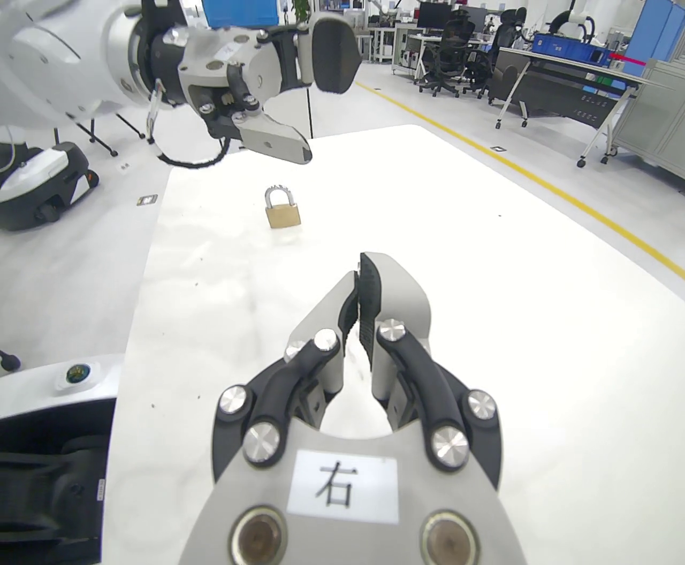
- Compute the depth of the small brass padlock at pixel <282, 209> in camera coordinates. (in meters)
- 0.360 m
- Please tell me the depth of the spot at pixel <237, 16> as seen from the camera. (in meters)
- 1.527 m
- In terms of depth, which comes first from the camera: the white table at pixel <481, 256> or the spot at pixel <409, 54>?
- the white table at pixel <481, 256>
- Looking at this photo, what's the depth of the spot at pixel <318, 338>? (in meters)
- 0.083 m
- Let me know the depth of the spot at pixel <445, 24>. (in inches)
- 151.0 in
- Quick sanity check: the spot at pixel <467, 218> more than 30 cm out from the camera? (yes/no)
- yes
